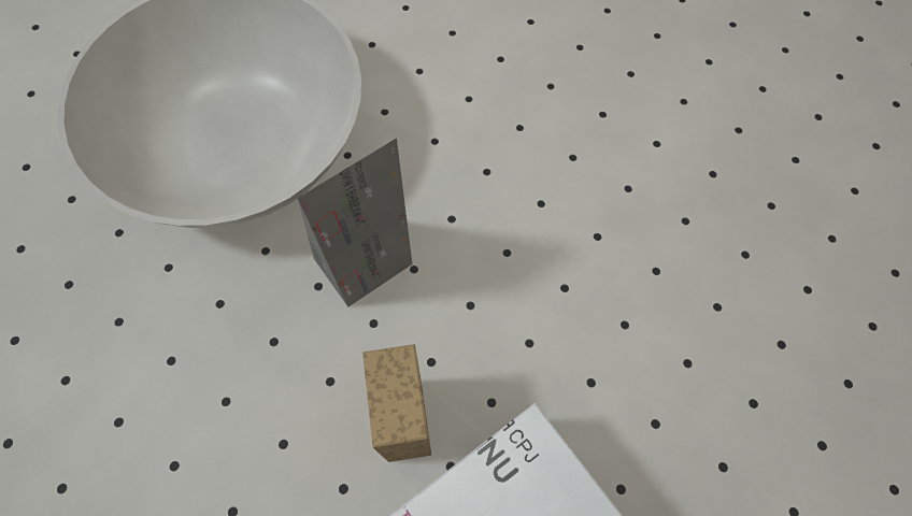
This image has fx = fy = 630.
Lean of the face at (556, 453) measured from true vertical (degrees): 90
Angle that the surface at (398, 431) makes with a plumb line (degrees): 90
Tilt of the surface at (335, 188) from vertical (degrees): 0
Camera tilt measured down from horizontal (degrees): 68
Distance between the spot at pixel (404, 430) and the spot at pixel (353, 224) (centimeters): 8.4
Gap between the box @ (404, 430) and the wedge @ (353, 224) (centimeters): 4.5
